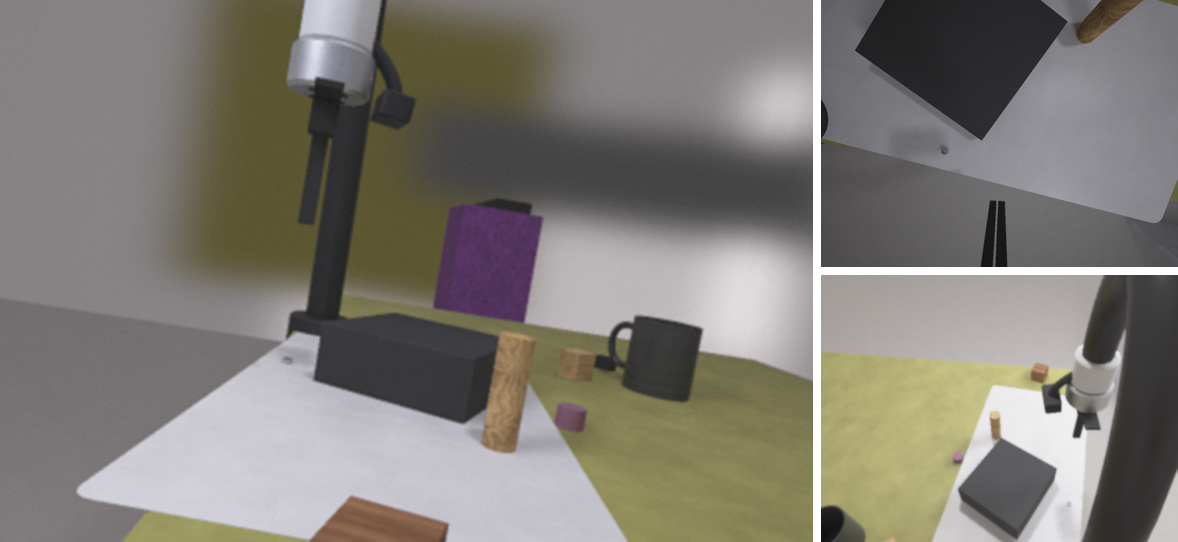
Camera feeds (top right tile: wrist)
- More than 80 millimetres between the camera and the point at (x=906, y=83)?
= yes
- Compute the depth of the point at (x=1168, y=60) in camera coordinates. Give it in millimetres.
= 238
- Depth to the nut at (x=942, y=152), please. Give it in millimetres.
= 251
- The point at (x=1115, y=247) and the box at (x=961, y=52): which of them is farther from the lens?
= point at (x=1115, y=247)
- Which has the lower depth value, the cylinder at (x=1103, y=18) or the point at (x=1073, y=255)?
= cylinder at (x=1103, y=18)
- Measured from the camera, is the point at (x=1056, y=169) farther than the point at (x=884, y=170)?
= no
